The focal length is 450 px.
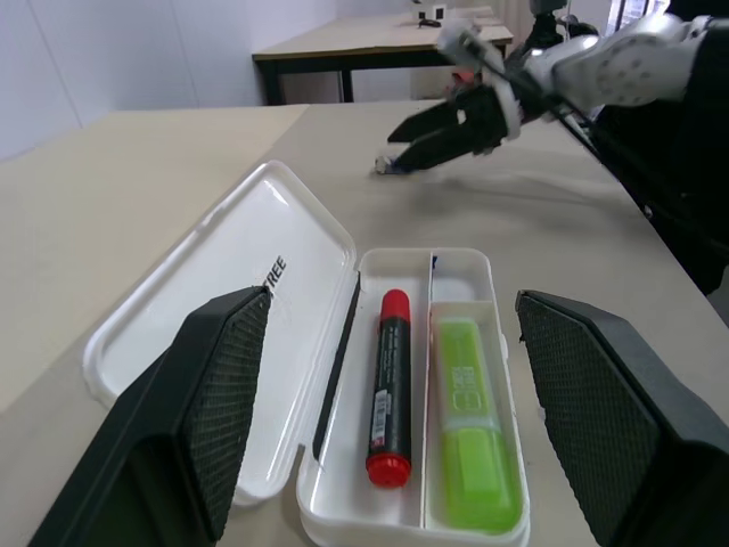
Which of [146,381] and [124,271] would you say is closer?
[146,381]

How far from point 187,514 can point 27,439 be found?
0.748 ft

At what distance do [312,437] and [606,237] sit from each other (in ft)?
0.883

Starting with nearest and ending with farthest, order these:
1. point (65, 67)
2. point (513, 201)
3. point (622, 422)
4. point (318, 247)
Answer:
point (622, 422) → point (318, 247) → point (513, 201) → point (65, 67)

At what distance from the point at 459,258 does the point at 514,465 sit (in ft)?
0.525

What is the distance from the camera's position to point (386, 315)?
0.264 m

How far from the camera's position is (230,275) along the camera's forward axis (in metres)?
0.220

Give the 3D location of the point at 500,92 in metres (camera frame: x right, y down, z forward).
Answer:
(0.106, -0.141, 0.346)

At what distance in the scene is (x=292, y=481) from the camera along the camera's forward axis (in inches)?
7.81

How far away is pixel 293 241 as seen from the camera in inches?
10.94

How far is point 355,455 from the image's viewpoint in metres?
0.203

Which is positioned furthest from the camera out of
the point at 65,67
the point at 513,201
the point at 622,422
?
the point at 65,67

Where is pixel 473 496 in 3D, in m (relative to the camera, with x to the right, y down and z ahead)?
(0.043, 0.086, 0.175)

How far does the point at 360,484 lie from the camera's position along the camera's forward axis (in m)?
0.191

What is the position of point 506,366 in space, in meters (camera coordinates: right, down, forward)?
(0.072, 0.045, 0.226)

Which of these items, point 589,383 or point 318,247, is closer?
point 589,383

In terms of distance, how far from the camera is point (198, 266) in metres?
0.205

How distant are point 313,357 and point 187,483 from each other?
186 mm

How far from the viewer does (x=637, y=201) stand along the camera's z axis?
1.282ft

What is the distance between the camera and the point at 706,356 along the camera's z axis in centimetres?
23.6

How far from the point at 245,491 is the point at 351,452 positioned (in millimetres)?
49

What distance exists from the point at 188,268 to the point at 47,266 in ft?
0.876

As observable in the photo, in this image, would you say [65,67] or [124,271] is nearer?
[124,271]
